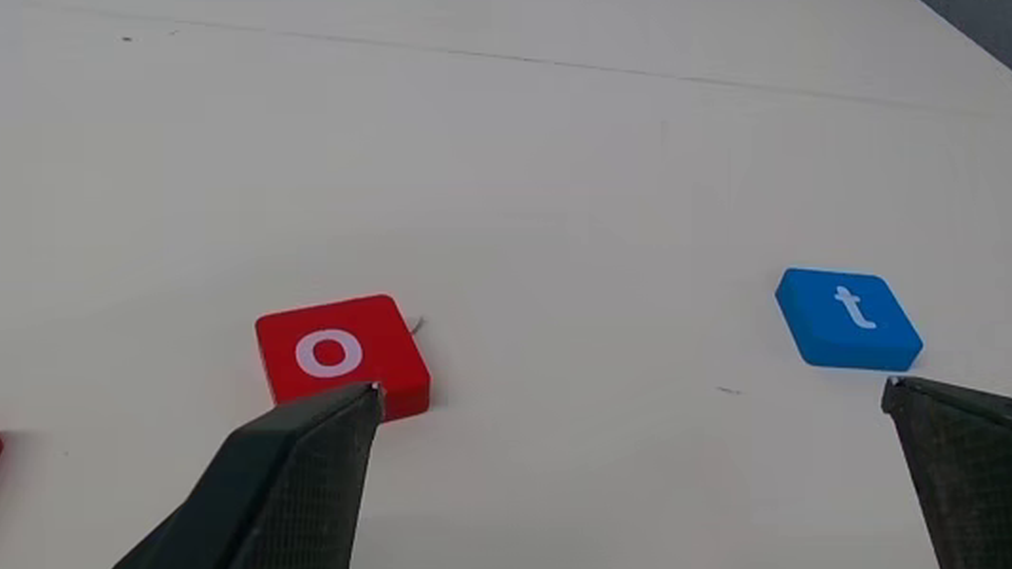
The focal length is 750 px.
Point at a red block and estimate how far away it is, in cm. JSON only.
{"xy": [323, 346], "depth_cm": 16.8}
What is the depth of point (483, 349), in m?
0.187
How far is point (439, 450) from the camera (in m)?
0.161
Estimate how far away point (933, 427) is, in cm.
9.3
